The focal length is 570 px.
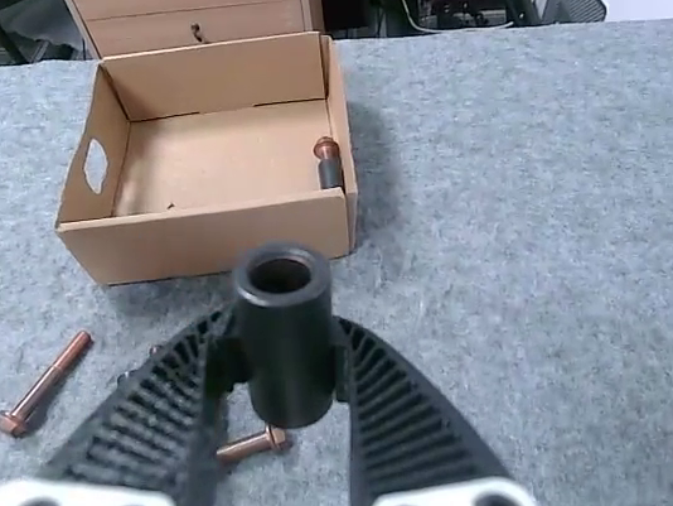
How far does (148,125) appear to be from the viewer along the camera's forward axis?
50.7cm

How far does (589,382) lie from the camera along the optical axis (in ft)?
1.112

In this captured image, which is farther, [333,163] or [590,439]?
[333,163]

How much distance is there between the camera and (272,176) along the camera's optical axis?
45.5 cm

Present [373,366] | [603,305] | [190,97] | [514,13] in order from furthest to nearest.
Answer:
[514,13] → [190,97] → [603,305] → [373,366]

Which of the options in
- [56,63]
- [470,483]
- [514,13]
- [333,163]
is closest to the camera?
[470,483]

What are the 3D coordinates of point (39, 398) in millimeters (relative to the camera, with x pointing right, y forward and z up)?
(-185, 356, -90)

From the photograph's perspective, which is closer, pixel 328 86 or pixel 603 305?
pixel 603 305

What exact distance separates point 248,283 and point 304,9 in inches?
46.79

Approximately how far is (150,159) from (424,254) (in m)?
0.247

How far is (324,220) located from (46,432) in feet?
0.705

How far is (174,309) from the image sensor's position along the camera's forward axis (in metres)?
0.393

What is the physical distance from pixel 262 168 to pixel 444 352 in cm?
21.0

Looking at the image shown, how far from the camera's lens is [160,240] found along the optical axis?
37.1 centimetres

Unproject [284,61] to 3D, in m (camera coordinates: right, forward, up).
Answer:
(-0.044, 0.470, 0.160)

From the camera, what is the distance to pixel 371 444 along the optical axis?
3.70 inches

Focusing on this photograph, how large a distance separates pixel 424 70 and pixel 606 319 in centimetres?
27.5

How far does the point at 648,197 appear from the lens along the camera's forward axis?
41.3cm

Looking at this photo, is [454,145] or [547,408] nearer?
[547,408]

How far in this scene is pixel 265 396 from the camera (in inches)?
5.11

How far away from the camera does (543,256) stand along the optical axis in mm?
392

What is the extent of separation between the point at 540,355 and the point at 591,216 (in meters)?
0.118

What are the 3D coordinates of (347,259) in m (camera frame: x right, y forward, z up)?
(0.008, 0.404, -0.004)
